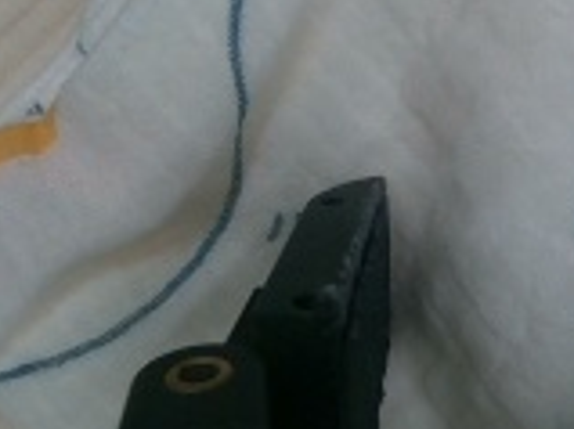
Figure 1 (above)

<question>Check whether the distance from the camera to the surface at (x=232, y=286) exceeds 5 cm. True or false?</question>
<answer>true</answer>
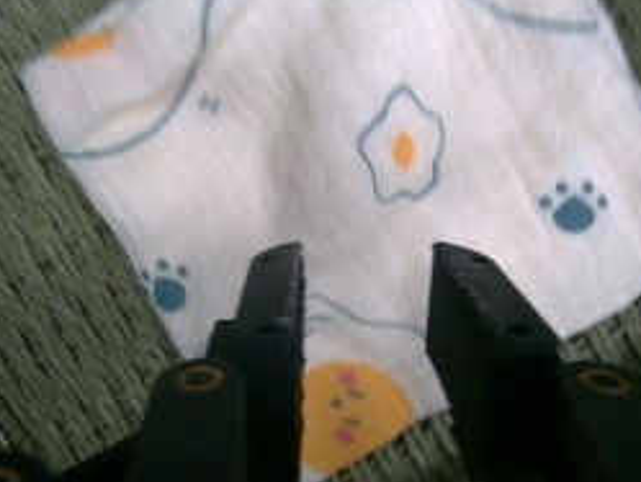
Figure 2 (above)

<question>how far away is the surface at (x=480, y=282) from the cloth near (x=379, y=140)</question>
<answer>about 8.5 cm</answer>
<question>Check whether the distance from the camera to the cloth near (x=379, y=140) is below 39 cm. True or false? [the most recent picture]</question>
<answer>true</answer>
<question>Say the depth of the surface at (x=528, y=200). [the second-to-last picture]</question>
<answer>about 9.1 cm</answer>
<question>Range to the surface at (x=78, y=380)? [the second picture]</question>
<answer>about 17.3 cm</answer>
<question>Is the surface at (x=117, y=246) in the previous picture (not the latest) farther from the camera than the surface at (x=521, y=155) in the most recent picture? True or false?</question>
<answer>false</answer>
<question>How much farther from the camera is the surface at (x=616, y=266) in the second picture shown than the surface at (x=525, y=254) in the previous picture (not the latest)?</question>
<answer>7.5 cm</answer>
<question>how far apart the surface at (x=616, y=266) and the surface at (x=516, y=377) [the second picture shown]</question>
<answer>about 11.0 cm</answer>
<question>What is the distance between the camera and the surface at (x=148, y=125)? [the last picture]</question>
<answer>about 16.8 cm</answer>
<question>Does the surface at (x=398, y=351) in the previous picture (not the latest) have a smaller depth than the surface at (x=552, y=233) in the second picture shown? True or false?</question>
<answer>true</answer>
